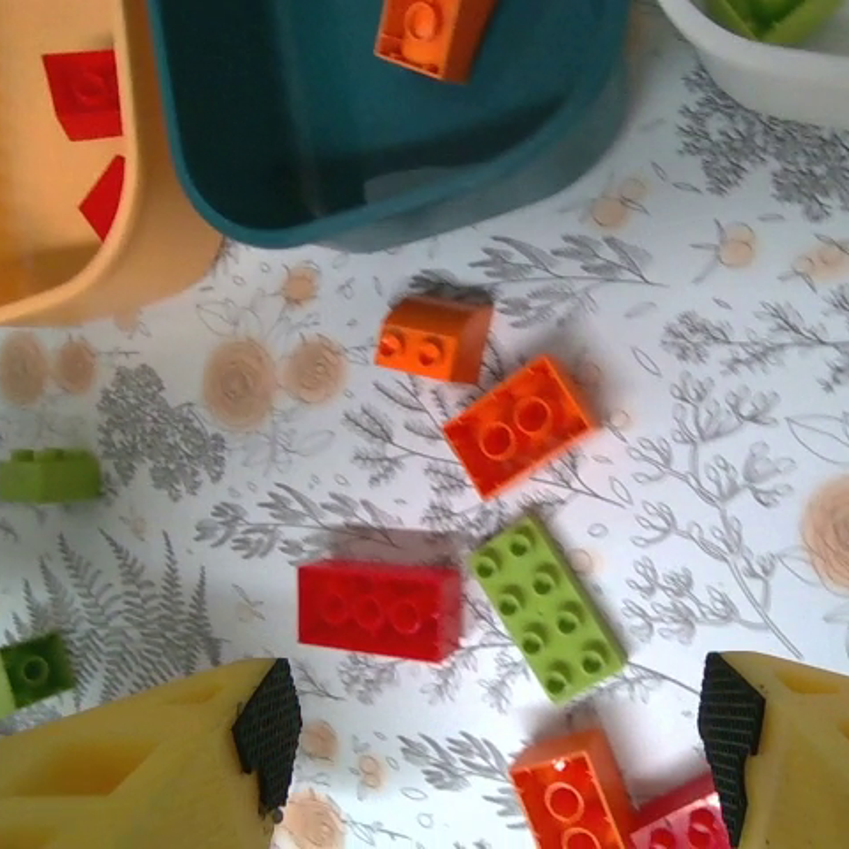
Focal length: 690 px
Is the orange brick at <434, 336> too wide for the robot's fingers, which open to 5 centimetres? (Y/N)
N.
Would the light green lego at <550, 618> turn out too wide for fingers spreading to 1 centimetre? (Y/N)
Y.
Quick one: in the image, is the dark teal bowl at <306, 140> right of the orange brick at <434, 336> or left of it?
Left.
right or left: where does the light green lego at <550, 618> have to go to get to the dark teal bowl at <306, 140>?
Left.
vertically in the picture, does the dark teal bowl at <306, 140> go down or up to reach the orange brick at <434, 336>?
Down.
